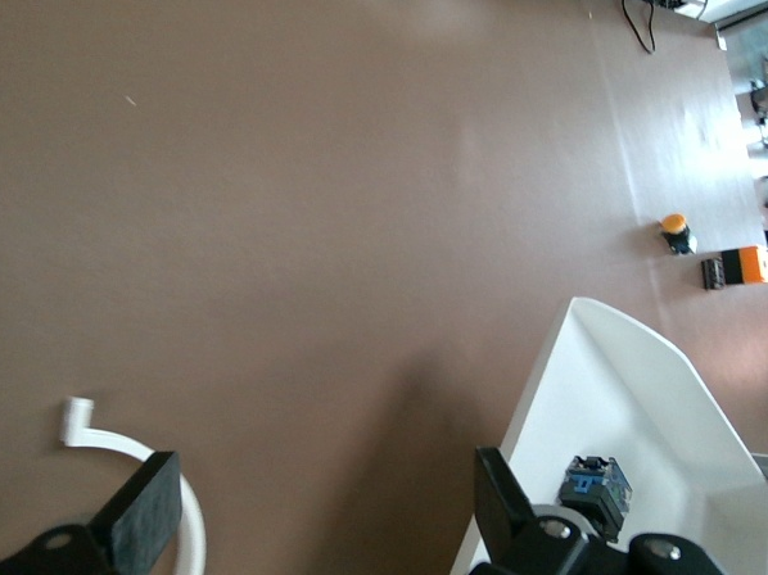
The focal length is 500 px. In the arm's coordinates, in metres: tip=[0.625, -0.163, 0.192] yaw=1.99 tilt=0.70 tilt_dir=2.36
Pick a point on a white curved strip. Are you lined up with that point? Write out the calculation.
White curved strip: at (76, 434)
Where the gripper would land, going straight down: (155, 407)
Gap right in the picture ≈ -0.047 m
Gap up in the picture ≈ -0.010 m
Picture right, in the arm's axes = (cos(yaw), sin(yaw)) = (cos(1.99), sin(1.99)) = (-0.407, 0.913)
Picture up, in the arm's axes = (-sin(yaw), cos(yaw)) = (-0.913, -0.407)
Move = gap right * picture right + gap up * picture up = -0.047 * (-0.407, 0.913) + (-0.010) * (-0.913, -0.407) = (0.028, -0.039) m
Goal = tip + move = (0.625, -0.163) + (0.028, -0.039) = (0.653, -0.202) m
Distance to move = sqrt(0.028^2 + (-0.039)^2) = 0.048 m
Lined up (within 0.02 m)? 0.048 >= 0.02, so no
